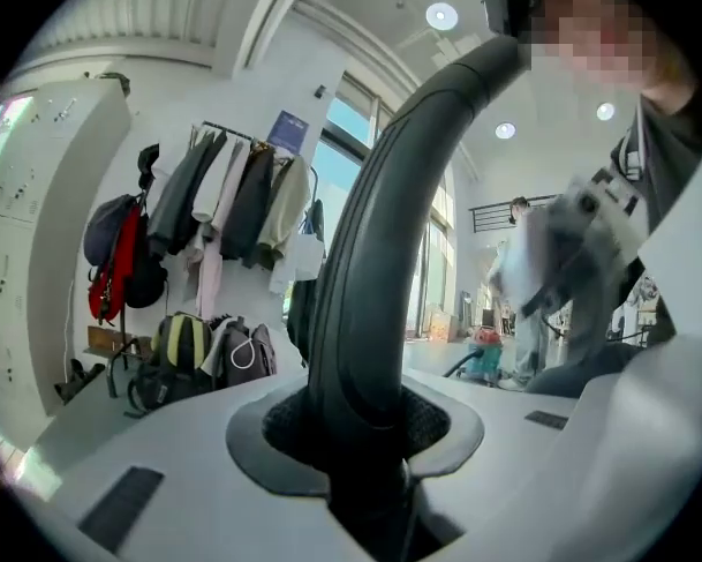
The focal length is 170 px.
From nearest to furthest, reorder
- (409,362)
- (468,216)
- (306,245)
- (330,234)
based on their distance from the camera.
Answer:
1. (306,245)
2. (409,362)
3. (330,234)
4. (468,216)

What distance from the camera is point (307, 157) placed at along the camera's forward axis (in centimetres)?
136.0

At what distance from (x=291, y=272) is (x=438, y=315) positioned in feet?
9.895

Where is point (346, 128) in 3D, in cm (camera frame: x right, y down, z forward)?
(-7.6, -228.5, 211.7)

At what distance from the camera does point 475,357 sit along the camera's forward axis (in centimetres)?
113.0

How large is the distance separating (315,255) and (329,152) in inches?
70.50

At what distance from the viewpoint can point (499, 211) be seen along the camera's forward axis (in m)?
3.749

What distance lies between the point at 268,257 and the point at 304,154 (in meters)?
1.041

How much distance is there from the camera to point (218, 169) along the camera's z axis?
60.4 centimetres

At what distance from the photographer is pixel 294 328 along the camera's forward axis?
3.793 feet

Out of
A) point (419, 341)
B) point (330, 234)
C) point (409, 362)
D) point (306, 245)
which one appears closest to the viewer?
point (306, 245)

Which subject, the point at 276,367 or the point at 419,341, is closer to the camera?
the point at 276,367

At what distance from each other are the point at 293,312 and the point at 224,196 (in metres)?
0.825

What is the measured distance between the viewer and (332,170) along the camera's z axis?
201.9 cm

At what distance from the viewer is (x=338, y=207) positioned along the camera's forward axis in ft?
6.815

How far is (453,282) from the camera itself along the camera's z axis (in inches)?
138.70

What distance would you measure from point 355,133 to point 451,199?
2.987 m

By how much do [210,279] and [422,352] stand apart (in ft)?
7.413

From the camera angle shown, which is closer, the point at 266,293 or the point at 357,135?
the point at 266,293

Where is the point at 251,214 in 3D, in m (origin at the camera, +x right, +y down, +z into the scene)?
(-0.458, -0.311, 0.714)

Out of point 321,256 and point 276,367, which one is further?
point 321,256

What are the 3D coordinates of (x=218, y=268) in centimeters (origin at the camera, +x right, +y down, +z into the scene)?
(-63.6, -6.3, 71.7)

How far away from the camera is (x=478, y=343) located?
1.155 metres
